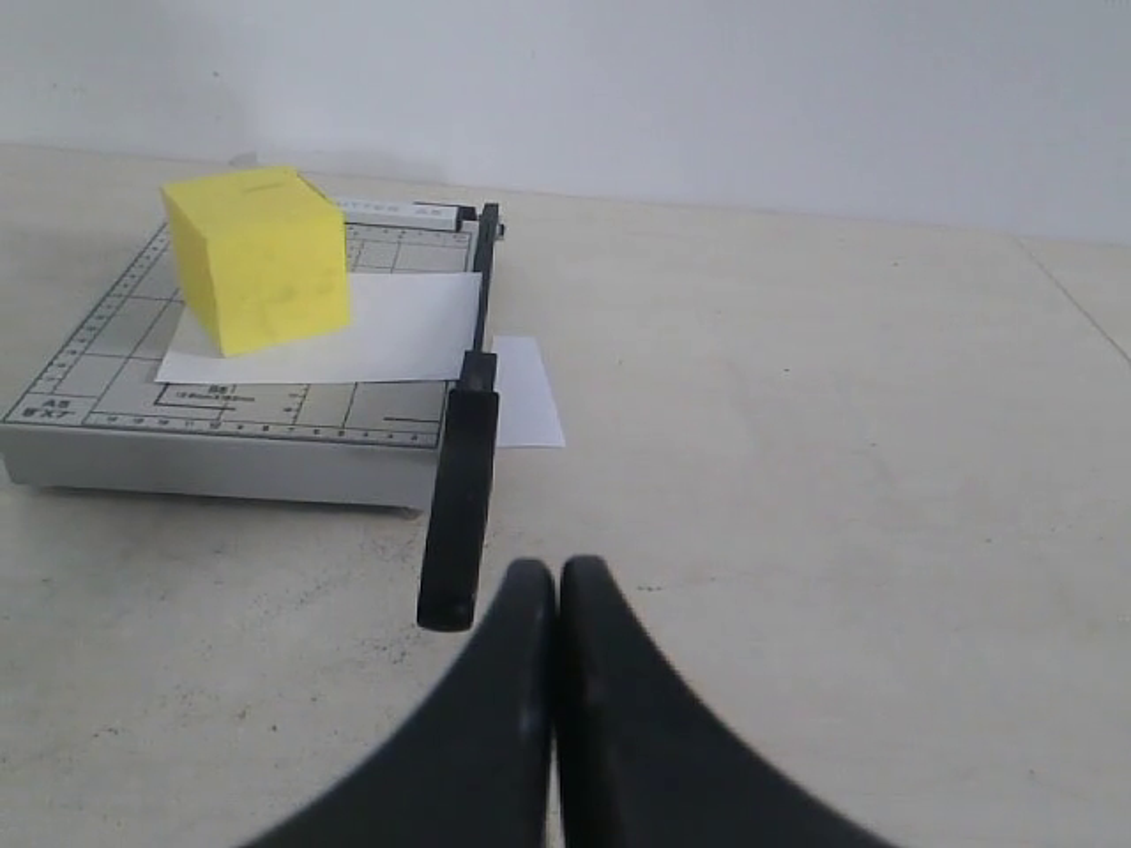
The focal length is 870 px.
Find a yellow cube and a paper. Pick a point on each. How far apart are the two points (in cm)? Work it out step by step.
Yellow cube: pixel (257, 234), depth ≈ 37.4 cm
Paper: pixel (410, 331), depth ≈ 43.1 cm
Gap in the image plane ≈ 6.7 cm
Depth gap = 43.1 - 37.4 = 5.7 cm
Total distance = sqrt(gap in the image plane^2 + depth gap^2) = sqrt(6.7^2 + 5.7^2) = 8.8 cm
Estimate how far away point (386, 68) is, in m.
0.625
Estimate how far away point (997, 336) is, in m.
0.556
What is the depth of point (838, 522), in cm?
40.0
